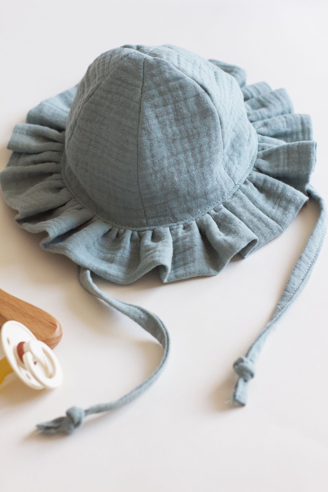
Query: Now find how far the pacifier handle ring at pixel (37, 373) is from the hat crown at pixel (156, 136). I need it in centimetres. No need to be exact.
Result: 21 cm
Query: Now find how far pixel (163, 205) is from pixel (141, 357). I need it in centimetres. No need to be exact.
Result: 14 cm
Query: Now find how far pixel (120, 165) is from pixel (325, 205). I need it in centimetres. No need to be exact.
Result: 19 cm
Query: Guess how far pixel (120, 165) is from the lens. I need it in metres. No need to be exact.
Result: 0.60 m
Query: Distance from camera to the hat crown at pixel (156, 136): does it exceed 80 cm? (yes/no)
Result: no
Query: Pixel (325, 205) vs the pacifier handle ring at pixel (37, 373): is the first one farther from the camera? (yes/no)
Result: yes
